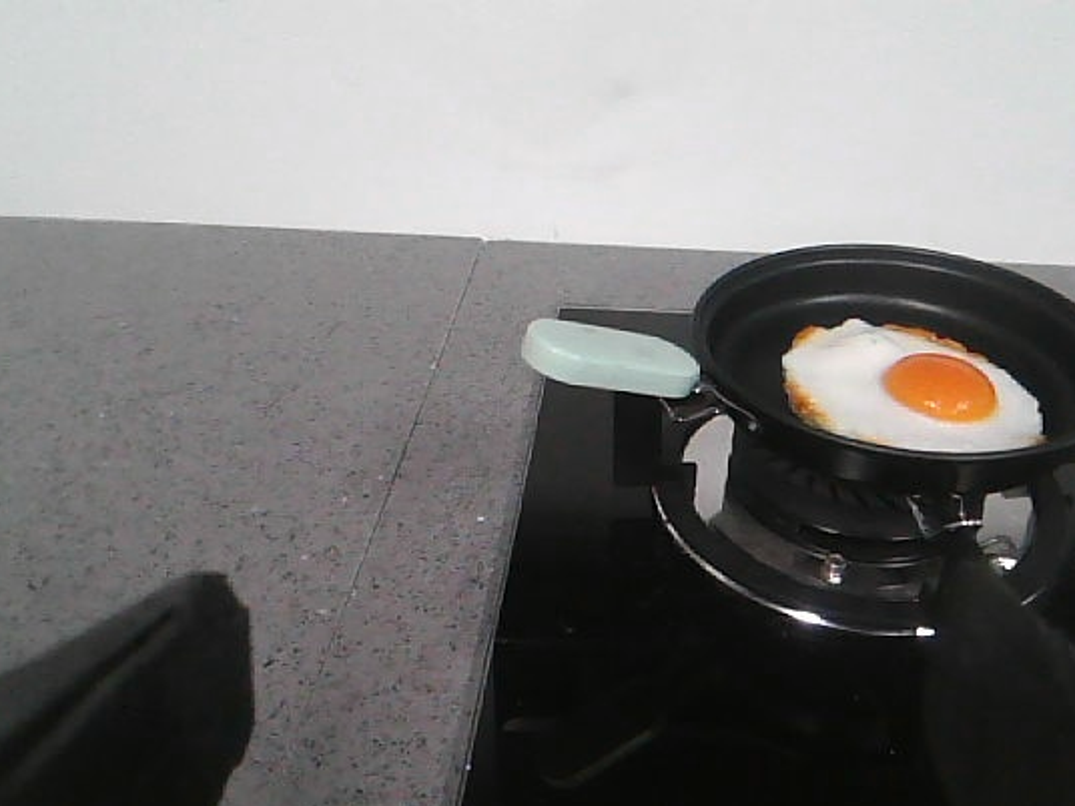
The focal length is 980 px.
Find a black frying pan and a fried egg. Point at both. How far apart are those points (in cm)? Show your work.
Black frying pan: at (1063, 351), depth ≈ 40.6 cm
Fried egg: at (909, 385), depth ≈ 38.4 cm
Difference in the image plane ≈ 7.1 cm
Depth difference = 40.6 - 38.4 = 2.2 cm
Straight-line distance = √(difference in the image plane² + depth difference²) = √(7.1² + 2.2²) = 7.4 cm
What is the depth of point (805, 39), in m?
0.590
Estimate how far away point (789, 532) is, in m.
0.401
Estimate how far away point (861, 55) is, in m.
0.594
